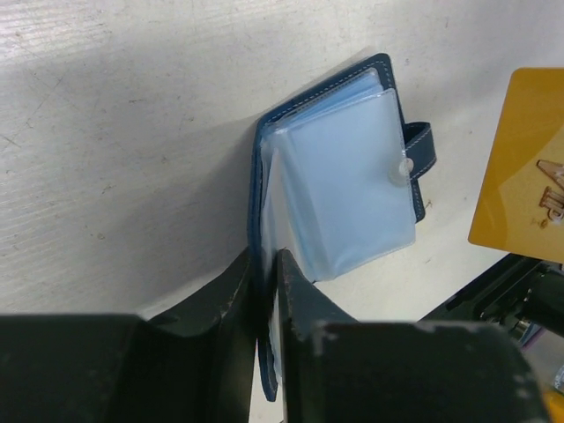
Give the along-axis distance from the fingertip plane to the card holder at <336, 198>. approx. 3.4 centimeters
